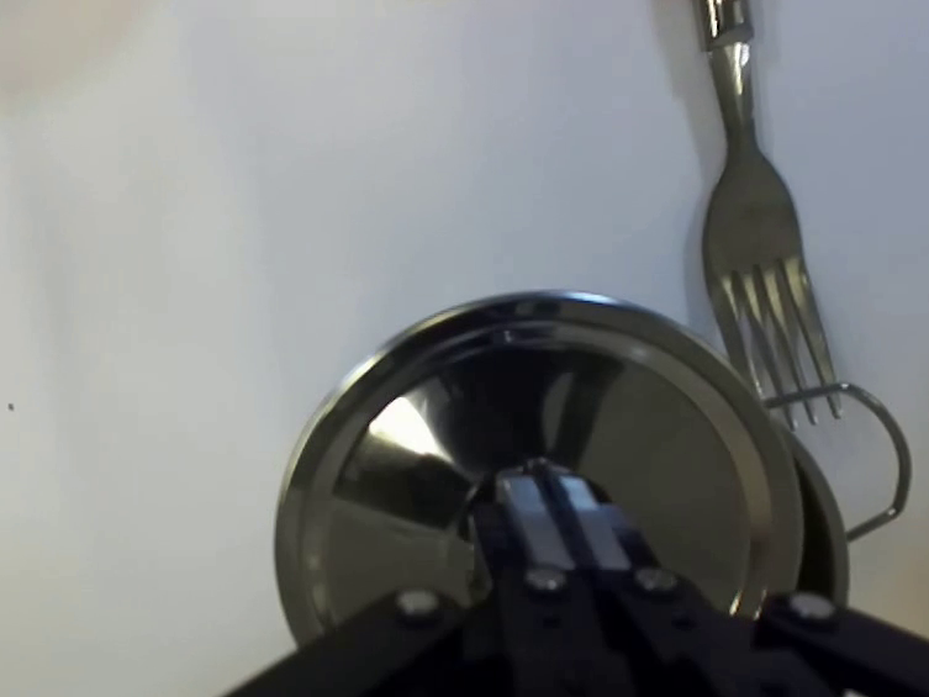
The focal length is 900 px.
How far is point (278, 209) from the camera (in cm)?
22.4
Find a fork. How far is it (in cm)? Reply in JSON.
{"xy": [755, 273], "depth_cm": 22.1}
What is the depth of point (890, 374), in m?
0.230
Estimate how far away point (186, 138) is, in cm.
22.0
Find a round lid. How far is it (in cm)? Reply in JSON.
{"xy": [558, 378], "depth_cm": 16.6}
